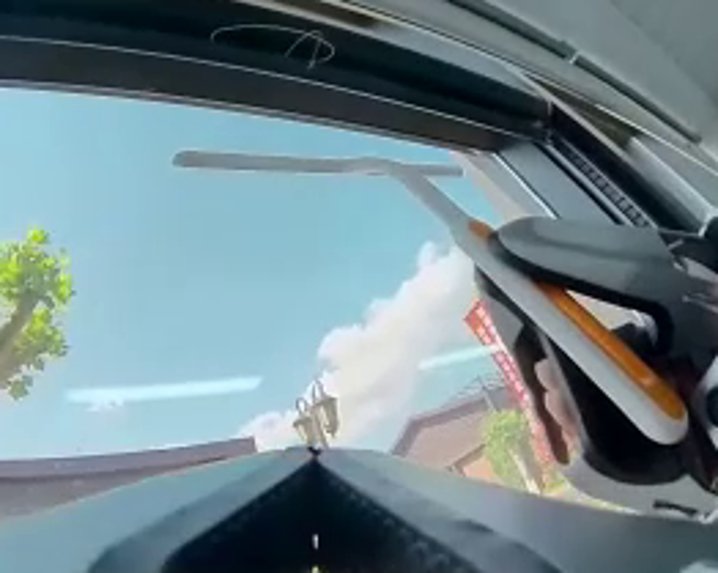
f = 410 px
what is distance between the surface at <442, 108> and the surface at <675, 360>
35.9 cm
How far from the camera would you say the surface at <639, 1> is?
156.3 cm
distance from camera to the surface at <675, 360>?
15.7 cm
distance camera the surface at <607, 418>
14.9 cm
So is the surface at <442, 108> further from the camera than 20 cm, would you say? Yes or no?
yes
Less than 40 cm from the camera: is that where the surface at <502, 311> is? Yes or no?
yes
